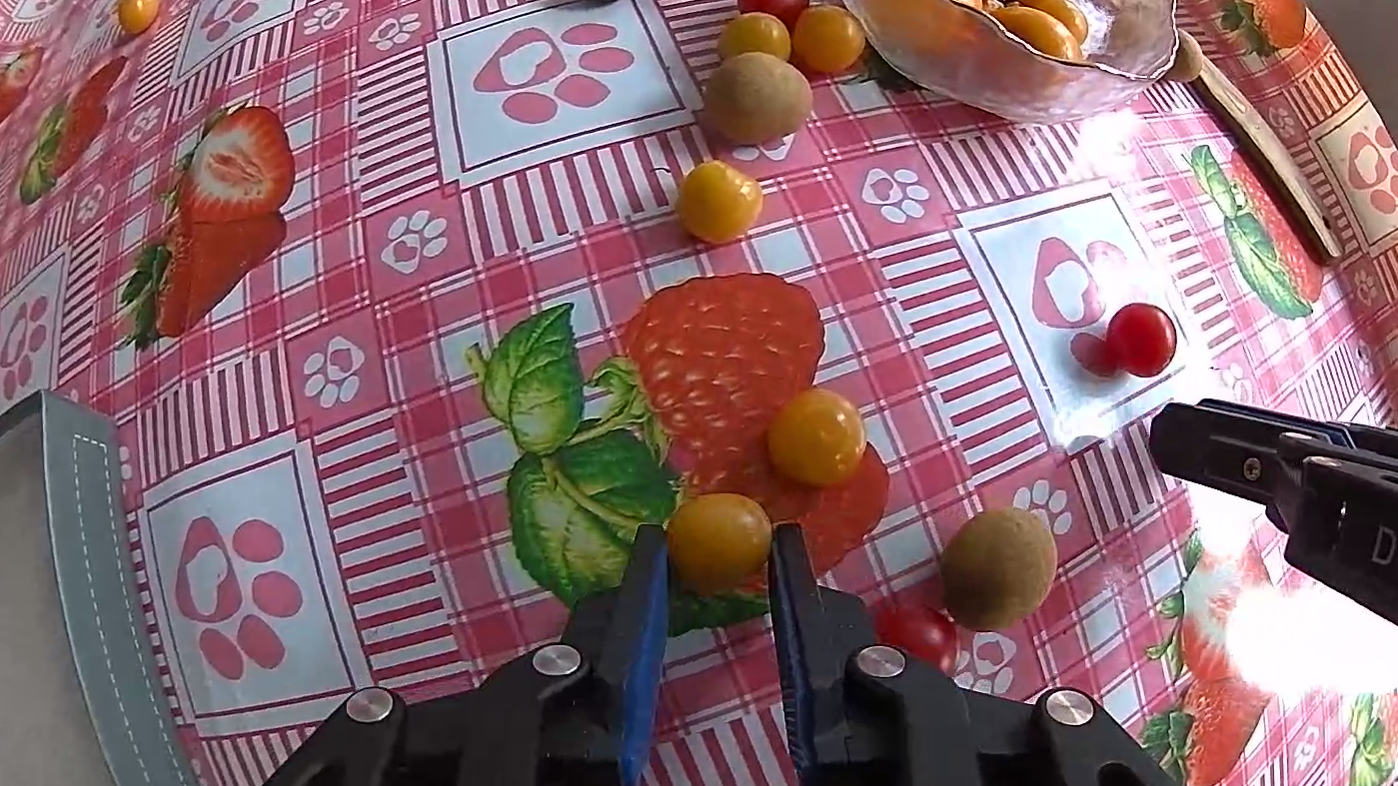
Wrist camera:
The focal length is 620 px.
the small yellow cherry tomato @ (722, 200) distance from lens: 14.0 centimetres
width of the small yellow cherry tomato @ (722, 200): 1.9 centimetres
